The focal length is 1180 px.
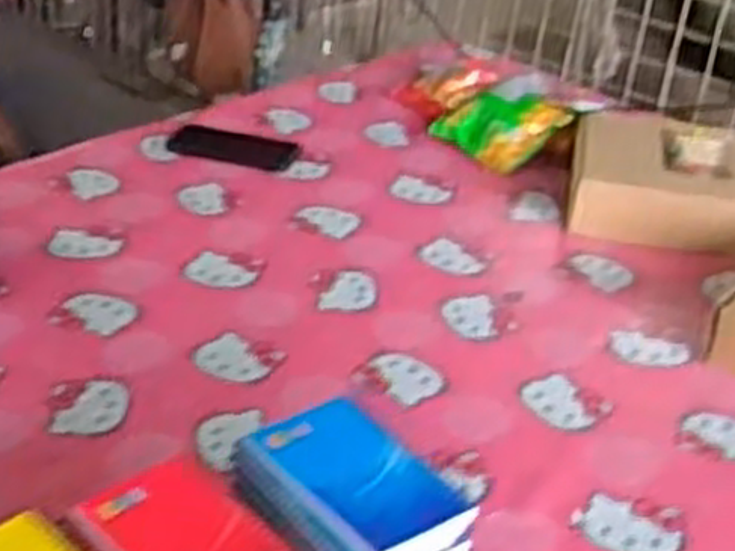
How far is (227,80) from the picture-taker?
7.521 ft

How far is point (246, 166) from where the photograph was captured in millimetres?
1502

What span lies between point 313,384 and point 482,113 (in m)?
0.651

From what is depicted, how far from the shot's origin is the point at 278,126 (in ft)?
5.329

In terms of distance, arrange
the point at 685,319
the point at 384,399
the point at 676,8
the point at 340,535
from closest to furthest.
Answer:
the point at 340,535 < the point at 384,399 < the point at 685,319 < the point at 676,8

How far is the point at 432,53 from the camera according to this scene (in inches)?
76.35

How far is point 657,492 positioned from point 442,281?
362 millimetres

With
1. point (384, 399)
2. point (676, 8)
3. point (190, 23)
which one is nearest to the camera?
point (384, 399)

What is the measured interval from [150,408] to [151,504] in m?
0.350

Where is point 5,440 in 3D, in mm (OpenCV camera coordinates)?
(-310, 141, 987)

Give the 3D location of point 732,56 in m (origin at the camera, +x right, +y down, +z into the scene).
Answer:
(0.517, -0.311, 1.728)

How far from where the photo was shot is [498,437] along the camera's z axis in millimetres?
1060

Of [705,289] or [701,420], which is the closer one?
[701,420]

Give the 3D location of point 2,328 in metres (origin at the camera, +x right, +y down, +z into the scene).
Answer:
(-0.361, 0.052, 1.142)

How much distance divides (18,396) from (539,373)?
49.2 cm

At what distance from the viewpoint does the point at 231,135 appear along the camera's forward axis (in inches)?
62.80

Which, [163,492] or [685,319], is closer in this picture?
[163,492]

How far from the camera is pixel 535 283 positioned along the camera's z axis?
1.310 meters

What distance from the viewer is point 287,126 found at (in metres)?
1.623

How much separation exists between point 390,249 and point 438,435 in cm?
32.4

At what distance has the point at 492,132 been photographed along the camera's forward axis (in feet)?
5.193

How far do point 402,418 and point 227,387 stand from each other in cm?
16.3

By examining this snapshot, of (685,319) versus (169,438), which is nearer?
(169,438)
